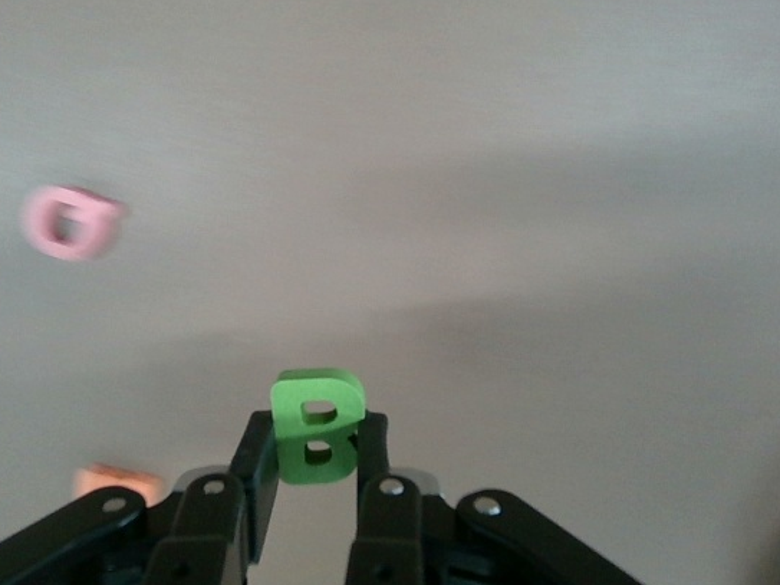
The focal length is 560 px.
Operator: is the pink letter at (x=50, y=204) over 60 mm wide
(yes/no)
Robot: no
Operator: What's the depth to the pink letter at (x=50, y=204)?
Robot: 24.6 cm
